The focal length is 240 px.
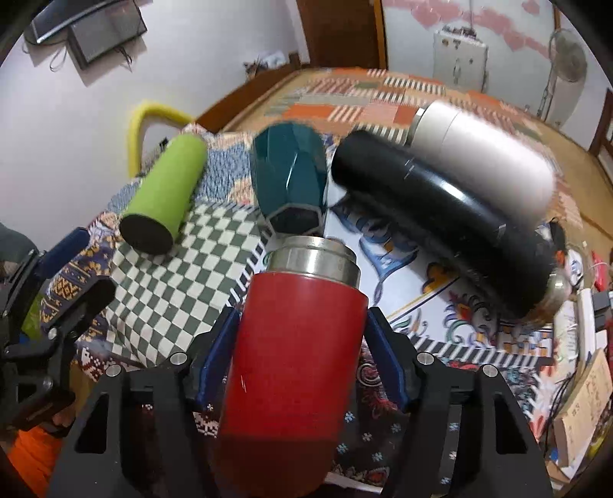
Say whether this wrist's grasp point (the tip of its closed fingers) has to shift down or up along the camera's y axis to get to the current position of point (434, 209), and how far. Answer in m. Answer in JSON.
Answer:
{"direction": "up", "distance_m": 0.065}

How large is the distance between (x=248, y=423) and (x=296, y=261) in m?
0.07

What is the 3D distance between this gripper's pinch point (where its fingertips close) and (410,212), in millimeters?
101

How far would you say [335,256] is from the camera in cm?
10.1

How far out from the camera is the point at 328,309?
0.09m

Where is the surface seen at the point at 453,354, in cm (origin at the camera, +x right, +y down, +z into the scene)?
(10.7, 6.9, 12.8)

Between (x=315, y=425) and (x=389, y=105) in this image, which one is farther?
(x=389, y=105)

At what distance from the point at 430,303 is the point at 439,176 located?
0.295 feet

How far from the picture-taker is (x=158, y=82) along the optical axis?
0.90 m

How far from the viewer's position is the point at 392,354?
0.08 meters

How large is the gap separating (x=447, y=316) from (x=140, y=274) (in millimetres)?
300

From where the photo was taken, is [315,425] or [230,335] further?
[230,335]

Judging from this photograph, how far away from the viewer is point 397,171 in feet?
0.48

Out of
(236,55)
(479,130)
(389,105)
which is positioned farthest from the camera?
(236,55)

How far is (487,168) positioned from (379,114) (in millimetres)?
664

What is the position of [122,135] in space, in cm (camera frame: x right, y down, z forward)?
(-91.8, -61.4, 85.1)

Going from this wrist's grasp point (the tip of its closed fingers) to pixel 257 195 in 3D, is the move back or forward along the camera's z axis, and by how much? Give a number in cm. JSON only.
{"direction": "forward", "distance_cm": 5.2}

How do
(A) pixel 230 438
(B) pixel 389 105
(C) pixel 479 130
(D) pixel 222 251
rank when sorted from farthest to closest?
(B) pixel 389 105 > (D) pixel 222 251 > (C) pixel 479 130 > (A) pixel 230 438

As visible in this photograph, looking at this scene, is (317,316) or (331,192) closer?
(317,316)

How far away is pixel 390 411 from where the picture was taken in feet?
0.38

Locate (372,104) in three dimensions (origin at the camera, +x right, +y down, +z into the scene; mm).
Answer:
(260, -533, 693)

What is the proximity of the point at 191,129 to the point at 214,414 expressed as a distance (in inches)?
30.57

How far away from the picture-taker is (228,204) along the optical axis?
25.4 centimetres

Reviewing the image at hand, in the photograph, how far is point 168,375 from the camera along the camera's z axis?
6.4 centimetres

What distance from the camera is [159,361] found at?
16.5 cm

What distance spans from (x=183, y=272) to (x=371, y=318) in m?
0.18

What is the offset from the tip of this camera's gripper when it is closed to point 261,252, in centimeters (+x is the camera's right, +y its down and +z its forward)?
(-3.4, -3.8, 7.7)
